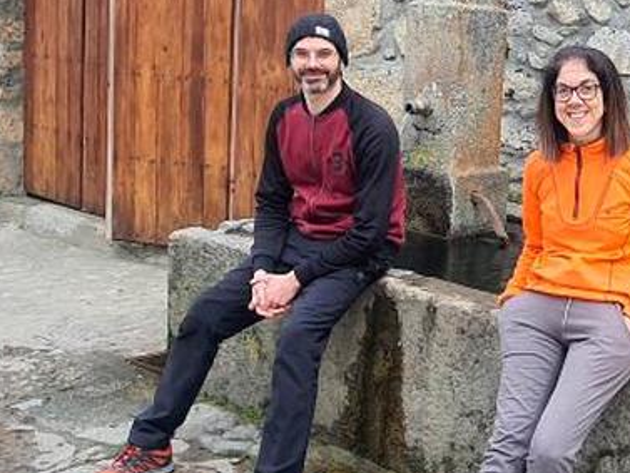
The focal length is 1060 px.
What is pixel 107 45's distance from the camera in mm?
6863

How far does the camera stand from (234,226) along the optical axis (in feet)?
13.3

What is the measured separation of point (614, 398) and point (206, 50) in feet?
13.3

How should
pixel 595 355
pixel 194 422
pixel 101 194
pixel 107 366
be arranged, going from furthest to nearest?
pixel 101 194 → pixel 107 366 → pixel 194 422 → pixel 595 355

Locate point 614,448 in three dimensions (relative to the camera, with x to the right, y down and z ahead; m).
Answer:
(0.76, 0.54, 2.65)

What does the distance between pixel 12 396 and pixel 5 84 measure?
12.7 ft

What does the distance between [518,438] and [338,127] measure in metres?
1.06

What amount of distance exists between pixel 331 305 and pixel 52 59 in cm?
481

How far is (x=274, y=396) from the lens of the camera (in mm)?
2966

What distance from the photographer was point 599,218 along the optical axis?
264 cm

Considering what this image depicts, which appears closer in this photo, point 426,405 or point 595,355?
point 595,355

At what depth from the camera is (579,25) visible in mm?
4303

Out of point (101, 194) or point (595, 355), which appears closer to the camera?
point (595, 355)

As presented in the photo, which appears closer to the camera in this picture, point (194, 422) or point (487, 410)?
point (487, 410)

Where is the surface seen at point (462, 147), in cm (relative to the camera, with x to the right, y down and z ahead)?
(56, -34, 403)

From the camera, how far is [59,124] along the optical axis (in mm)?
7393

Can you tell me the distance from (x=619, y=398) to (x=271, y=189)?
4.09 feet

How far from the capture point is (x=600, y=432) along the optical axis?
2669mm

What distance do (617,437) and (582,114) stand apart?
824mm

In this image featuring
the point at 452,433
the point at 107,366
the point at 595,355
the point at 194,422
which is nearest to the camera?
the point at 595,355

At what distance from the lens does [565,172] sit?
2725 mm

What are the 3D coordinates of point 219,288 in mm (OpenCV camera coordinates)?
(-262, 147, 3264)

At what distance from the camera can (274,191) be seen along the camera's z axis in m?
3.30
